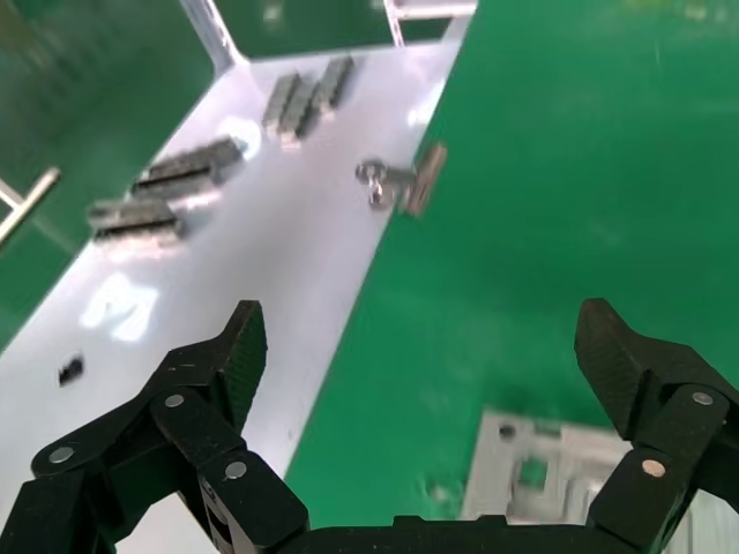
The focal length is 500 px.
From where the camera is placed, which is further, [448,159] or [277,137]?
[277,137]

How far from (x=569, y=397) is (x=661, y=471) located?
17.8 centimetres

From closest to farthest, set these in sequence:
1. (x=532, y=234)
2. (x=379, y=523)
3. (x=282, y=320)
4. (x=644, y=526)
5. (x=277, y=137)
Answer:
(x=644, y=526)
(x=379, y=523)
(x=532, y=234)
(x=282, y=320)
(x=277, y=137)

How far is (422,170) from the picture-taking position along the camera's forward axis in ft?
1.27

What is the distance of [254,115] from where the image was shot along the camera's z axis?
727 mm

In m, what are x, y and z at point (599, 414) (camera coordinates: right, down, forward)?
(0.112, 0.067, 0.240)

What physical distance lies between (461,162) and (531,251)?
0.10 metres

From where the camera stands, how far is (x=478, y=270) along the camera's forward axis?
1.032ft

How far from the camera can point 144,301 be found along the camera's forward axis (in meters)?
0.54

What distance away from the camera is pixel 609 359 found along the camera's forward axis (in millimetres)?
133

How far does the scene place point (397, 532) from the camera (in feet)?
0.24

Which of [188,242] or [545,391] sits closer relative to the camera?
[545,391]

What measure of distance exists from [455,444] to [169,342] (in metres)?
0.34

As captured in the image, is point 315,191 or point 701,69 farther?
point 315,191

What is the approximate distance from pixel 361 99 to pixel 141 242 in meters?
0.33

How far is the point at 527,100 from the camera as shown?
0.40 m

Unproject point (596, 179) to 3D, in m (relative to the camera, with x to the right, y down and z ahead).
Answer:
(0.152, -0.065, 0.331)

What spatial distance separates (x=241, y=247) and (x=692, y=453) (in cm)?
51.3

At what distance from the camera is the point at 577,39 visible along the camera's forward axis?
0.43 meters

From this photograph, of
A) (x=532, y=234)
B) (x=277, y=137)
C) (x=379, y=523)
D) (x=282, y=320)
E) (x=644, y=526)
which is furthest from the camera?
(x=277, y=137)

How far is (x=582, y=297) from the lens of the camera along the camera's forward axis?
28.2cm

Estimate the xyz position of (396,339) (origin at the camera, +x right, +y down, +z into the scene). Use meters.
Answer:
(0.016, 0.038, 0.301)

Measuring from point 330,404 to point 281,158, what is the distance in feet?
1.42
